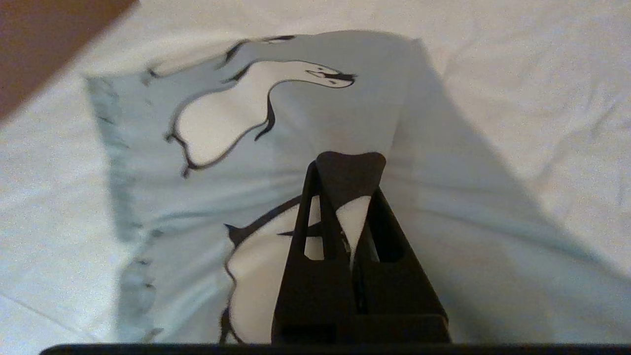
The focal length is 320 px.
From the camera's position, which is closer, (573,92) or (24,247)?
(24,247)

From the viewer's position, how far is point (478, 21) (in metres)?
0.586

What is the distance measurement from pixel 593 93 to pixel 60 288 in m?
0.768

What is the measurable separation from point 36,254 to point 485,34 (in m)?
0.757

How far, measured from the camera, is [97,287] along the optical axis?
1.183ft

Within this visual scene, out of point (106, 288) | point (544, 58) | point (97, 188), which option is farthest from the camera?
point (544, 58)

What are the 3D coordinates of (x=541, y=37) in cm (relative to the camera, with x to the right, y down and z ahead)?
(40.1, -25.3, 56.2)

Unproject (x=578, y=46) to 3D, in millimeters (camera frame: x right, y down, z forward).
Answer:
(451, -229, 542)

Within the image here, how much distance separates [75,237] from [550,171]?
60.9 centimetres

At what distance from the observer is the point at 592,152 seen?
0.418m

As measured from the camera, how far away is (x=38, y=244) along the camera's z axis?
399mm

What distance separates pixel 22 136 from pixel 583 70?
916 mm

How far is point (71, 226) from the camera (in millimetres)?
410

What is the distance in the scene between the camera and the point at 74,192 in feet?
1.438

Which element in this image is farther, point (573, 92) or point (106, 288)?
point (573, 92)

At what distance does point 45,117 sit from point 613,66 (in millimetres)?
943

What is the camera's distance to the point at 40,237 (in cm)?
40.4

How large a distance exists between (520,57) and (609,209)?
292mm

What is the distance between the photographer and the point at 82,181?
1.468 feet

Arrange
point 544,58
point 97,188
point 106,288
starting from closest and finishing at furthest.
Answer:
1. point 106,288
2. point 97,188
3. point 544,58

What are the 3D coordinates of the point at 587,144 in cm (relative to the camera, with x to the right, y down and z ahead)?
(36.7, -4.8, 42.7)

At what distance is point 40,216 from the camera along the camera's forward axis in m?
0.422

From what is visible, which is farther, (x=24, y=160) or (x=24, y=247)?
(x=24, y=160)
